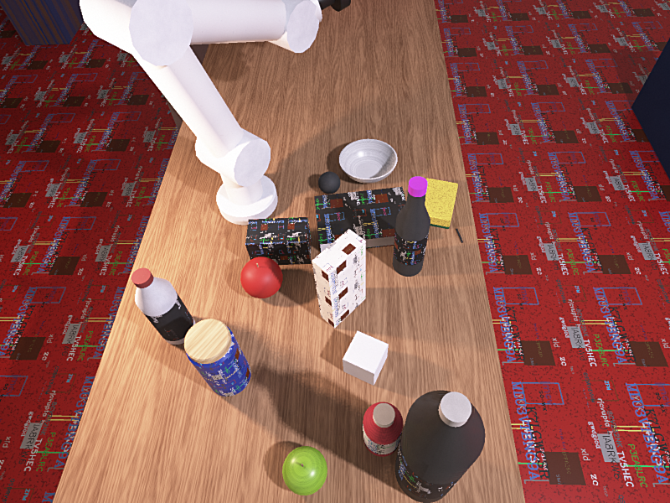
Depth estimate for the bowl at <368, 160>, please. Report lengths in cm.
110.7 centimeters
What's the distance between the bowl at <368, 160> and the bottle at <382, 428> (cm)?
65.0 centimeters
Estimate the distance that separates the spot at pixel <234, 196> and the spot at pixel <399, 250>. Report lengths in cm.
37.2 centimeters
